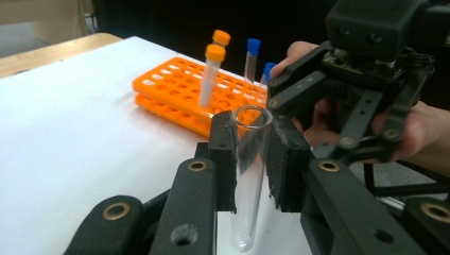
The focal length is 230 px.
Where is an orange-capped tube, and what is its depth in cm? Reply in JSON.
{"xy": [214, 54], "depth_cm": 25.7}
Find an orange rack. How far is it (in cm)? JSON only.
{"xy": [168, 86], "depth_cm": 33.2}
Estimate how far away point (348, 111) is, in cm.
18.2
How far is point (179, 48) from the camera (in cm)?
127.0
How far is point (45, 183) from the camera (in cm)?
23.6
